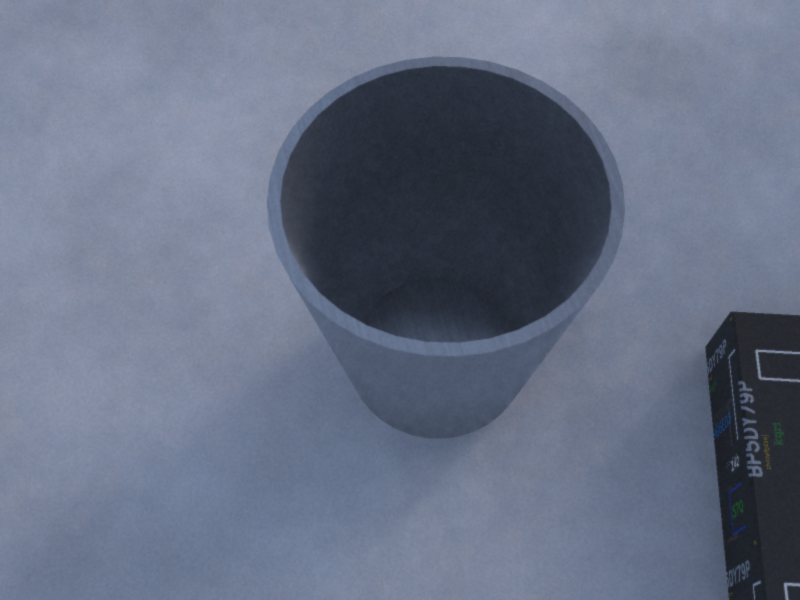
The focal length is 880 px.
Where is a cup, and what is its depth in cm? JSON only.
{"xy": [444, 232], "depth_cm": 26.4}
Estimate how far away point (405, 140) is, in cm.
23.1
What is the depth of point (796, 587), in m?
0.216
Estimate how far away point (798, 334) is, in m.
0.248
